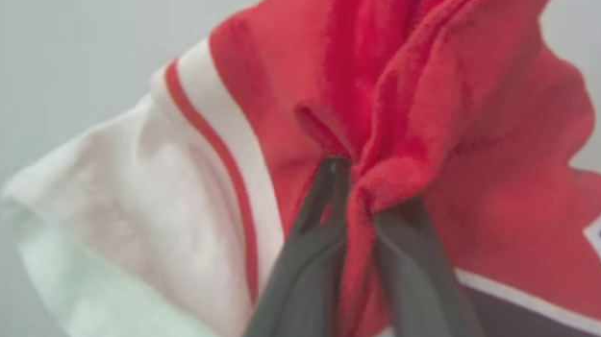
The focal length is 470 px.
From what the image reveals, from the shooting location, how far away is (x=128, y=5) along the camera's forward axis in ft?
1.569

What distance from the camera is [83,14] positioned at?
486 millimetres

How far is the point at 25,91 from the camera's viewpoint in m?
0.527

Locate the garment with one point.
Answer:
(459, 86)

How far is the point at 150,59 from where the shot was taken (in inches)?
19.60
